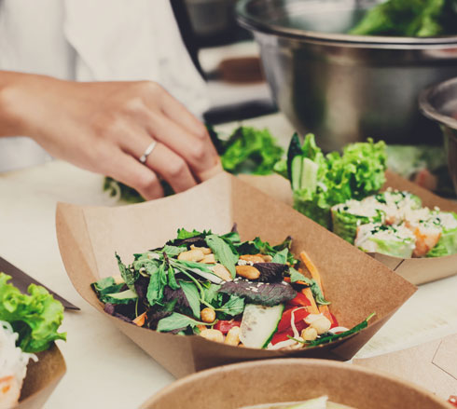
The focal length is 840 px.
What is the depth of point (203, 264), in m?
0.51
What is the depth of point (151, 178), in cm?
62.5
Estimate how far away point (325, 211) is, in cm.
59.6
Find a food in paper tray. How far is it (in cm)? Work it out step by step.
Position in the image: (225, 293)
Opposite edges: (92, 283), (368, 317)
Apparent span = √((368 − 92)² + (317 − 283)²) = 278 px
Physical span ≈ 16.3 cm
Distance = focal length × physical span ÷ apparent span = 840 × 16.3 ÷ 278 = 49.3 cm
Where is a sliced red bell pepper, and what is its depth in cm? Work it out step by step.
Position in the image: (288, 333)
Opposite edges: (271, 342), (306, 323)
Apparent span = √((306 − 271)² + (342 − 323)²) = 40 px
Physical span ≈ 2.2 cm
Distance = focal length × physical span ÷ apparent span = 840 × 2.2 ÷ 40 = 46.2 cm
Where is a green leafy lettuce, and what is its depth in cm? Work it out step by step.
Position in the image: (333, 175)
Opposite edges: (292, 186), (385, 161)
Apparent span = √((385 − 292)² + (186 − 161)²) = 96 px
Physical span ≈ 6.9 cm
Distance = focal length × physical span ÷ apparent span = 840 × 6.9 ÷ 96 = 60.4 cm
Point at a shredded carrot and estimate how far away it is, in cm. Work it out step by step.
Position in the image: (318, 280)
Opposite edges: (303, 251), (332, 324)
Apparent span = √((332 − 303)² + (324 − 251)²) = 79 px
Physical span ≈ 5.0 cm
Distance = focal length × physical span ÷ apparent span = 840 × 5.0 ÷ 79 = 53.2 cm
